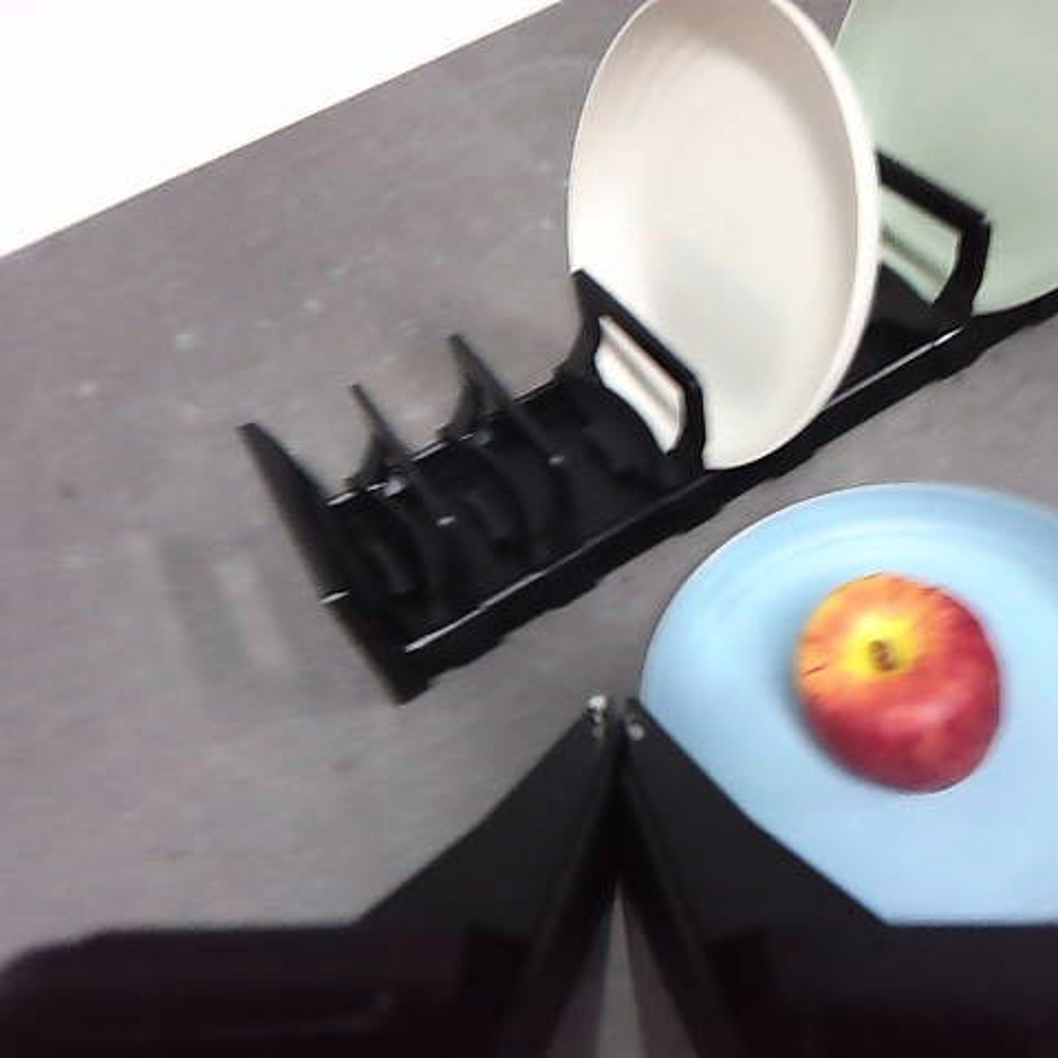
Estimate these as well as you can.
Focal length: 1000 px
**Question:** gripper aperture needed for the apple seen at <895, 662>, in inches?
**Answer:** 2.9

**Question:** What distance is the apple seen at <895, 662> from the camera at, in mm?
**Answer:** 356

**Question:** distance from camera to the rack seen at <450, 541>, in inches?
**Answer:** 18.1

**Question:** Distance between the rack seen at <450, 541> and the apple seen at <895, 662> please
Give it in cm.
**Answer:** 20.8

